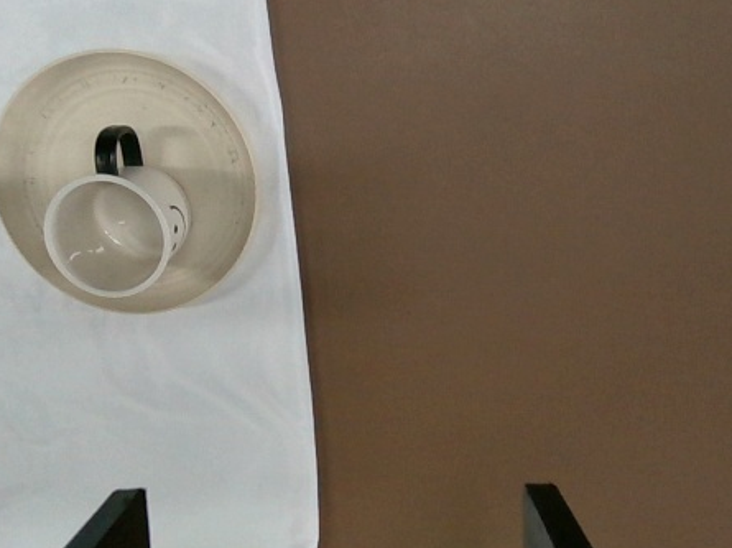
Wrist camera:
- Give an estimate of the distance between the point at (32, 351) and the point at (287, 260). Give it in cm. Digits only.
= 26
- How far does the point at (32, 351) lie from the point of view of this shot? Give it in cm. Digits only.
= 61
- What distance separates the point at (287, 260) from the camera? Give it in cm. Digits only.
= 58
- Where along the depth axis is the point at (497, 450), counting from the camera? Give it in cm. Digits only.
= 64
